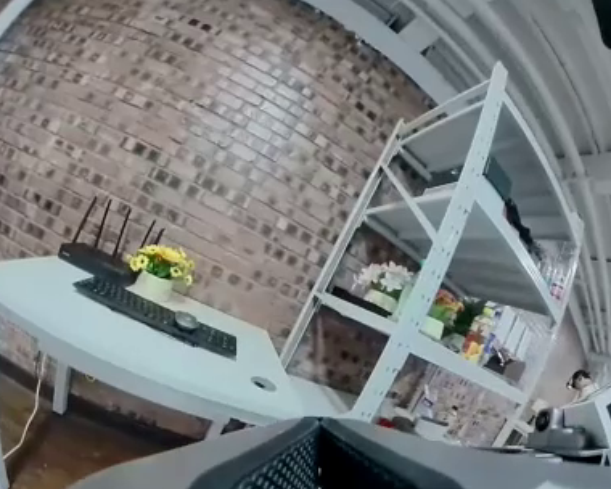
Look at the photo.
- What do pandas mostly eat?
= Pandas mostly eat bamboo.
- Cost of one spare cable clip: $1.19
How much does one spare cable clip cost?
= One spare cable clip costs $1.19.
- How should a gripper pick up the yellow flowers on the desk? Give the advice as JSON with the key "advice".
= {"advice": "Grip the white pot gently by its sides, keep it upright and avoid squeezing the flowers."}
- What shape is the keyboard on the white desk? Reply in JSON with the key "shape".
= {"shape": "long, thin rectangle"}
- Can you tell how far the keyboard located at (150, 314) is from the camera? In cm, please.
= 52.1
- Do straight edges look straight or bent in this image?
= Bent, as with a wide-angle lens
